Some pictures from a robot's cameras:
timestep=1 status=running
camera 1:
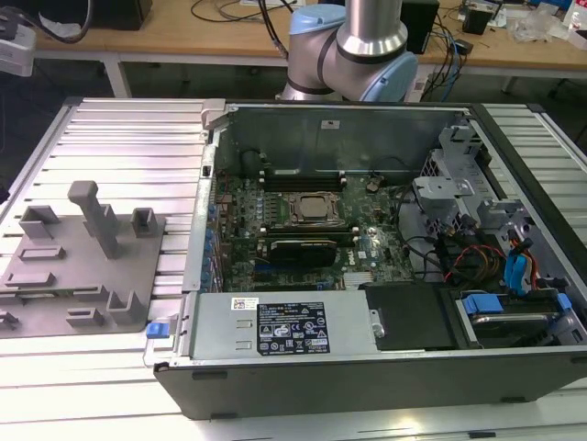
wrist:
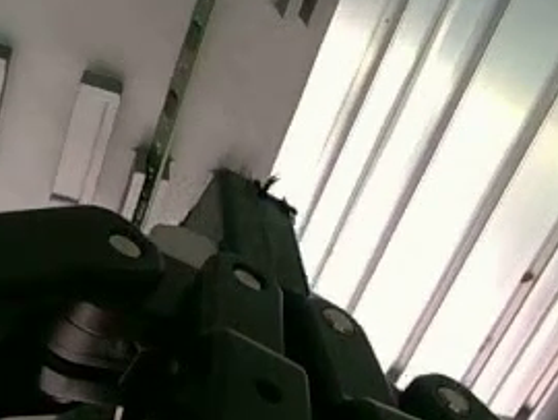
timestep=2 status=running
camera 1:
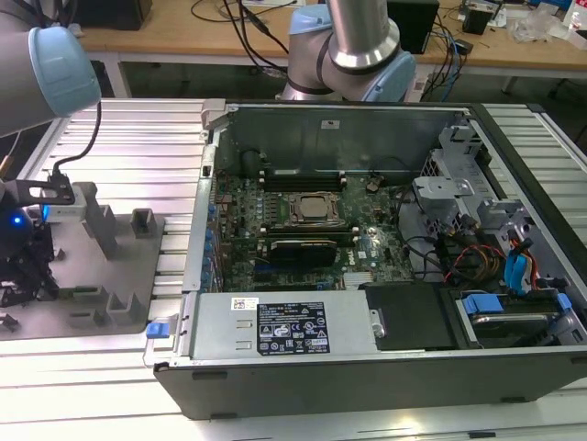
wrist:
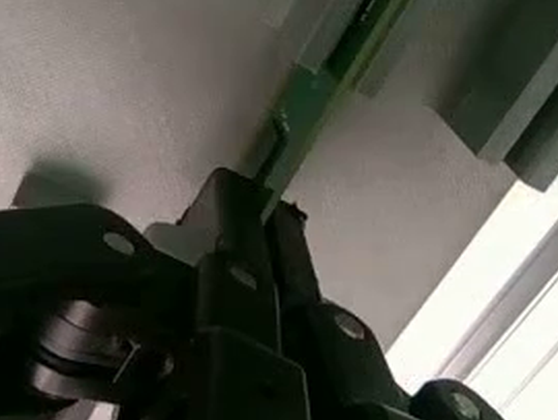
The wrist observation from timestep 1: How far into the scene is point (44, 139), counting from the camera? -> 34.5 centimetres.
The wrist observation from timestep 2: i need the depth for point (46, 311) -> 10.1 centimetres.
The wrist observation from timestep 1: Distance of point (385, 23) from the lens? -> 35.3 centimetres.
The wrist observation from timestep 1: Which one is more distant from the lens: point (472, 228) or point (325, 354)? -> Point (472, 228).
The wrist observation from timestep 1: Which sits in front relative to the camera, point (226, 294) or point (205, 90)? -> Point (226, 294).
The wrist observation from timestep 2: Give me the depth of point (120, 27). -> 15.0 centimetres.
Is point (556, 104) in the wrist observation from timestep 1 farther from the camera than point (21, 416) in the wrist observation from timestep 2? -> Yes.
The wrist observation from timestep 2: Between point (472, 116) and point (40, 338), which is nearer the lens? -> Point (40, 338).
